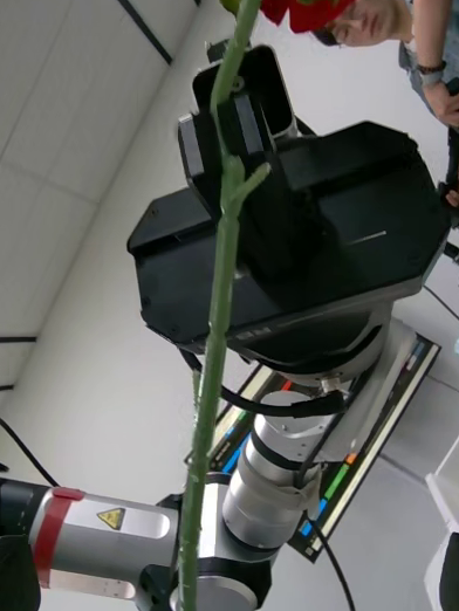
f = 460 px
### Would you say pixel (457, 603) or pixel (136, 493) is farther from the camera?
pixel (136, 493)

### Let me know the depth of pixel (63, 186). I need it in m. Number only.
2.41

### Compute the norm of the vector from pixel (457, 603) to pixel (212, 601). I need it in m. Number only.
0.38

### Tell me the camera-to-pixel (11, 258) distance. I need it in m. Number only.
2.34

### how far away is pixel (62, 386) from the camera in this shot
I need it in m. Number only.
2.75

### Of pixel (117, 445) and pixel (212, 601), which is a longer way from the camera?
pixel (117, 445)

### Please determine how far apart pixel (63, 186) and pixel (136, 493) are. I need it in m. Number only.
1.71

